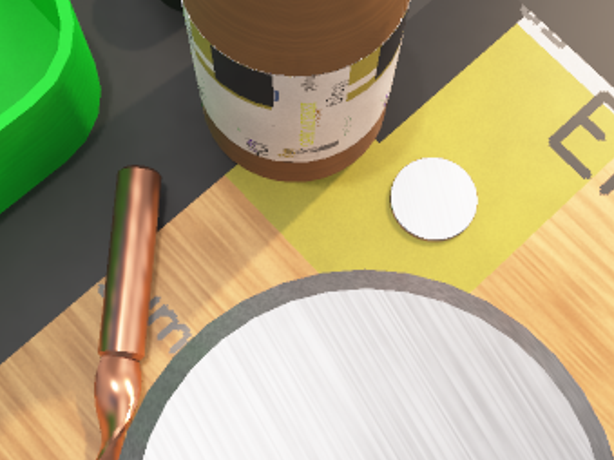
| depth to the coin at <433, 200> | 27.0 cm |
| point <156, 372> distance from lens | 25.8 cm |
| point <379, 20> z-depth | 20.3 cm |
| point <602, 373> distance from viewpoint | 25.9 cm |
| point <267, 124> distance from lens | 23.7 cm |
| 3D distance between the coin at <433, 200> and point <379, 20> | 7.7 cm |
| camera-to-point <230, 174> distance | 27.3 cm |
| viewer distance to point <241, 124> | 24.4 cm |
